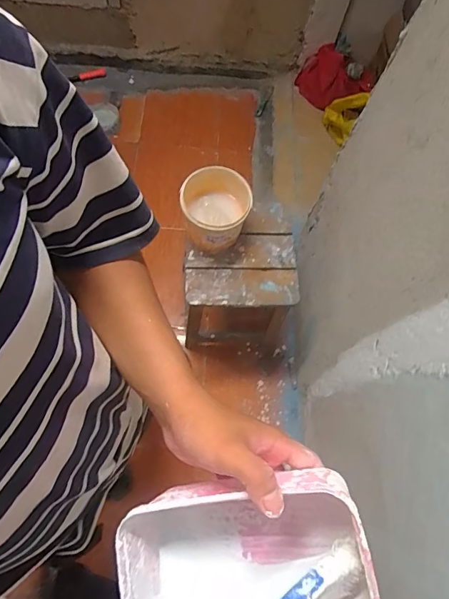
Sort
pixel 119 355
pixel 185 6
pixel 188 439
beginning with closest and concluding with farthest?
1. pixel 188 439
2. pixel 119 355
3. pixel 185 6

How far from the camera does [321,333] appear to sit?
125.5 centimetres

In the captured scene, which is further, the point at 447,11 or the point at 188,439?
the point at 447,11

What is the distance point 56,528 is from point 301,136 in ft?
5.542

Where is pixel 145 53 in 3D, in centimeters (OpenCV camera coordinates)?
(-34.0, -105.3, 169.1)

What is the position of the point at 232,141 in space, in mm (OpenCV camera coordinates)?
(34, -690, 1735)

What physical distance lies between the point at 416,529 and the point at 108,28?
6.216ft

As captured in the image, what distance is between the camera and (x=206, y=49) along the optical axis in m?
1.688

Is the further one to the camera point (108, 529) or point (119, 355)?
point (108, 529)

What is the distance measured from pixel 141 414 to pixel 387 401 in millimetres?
508

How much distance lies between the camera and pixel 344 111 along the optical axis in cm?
172.8

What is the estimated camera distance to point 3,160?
0.225m

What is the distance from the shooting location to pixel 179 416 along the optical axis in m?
0.350

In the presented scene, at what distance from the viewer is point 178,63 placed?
1.734m

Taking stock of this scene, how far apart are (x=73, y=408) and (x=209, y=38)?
1.755 m

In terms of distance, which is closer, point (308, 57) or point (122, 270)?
point (122, 270)

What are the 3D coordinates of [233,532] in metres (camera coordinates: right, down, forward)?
(0.009, 0.206, 0.379)

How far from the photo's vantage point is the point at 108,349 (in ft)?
1.306

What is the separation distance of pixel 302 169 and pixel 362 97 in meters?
0.415

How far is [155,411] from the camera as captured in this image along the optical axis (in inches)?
14.69

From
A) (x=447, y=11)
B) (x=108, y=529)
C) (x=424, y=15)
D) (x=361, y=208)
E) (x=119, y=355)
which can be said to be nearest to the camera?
(x=119, y=355)

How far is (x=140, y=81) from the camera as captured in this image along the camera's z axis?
180.4 centimetres

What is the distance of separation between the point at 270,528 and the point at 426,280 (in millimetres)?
481
